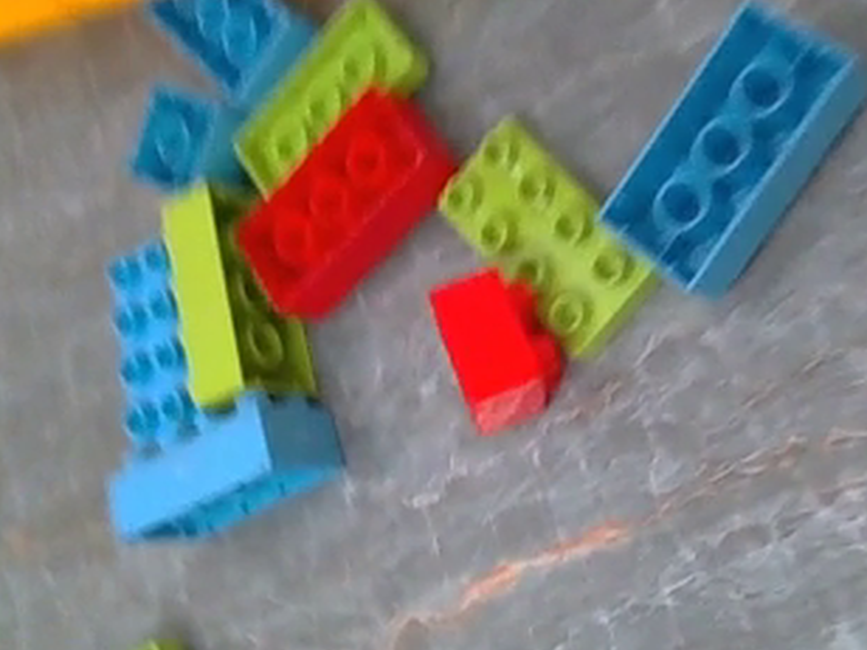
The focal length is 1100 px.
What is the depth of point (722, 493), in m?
0.269
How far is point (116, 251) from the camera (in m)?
0.382
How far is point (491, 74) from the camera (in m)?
0.317
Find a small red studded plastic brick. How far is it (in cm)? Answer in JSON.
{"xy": [370, 181], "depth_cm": 30.6}
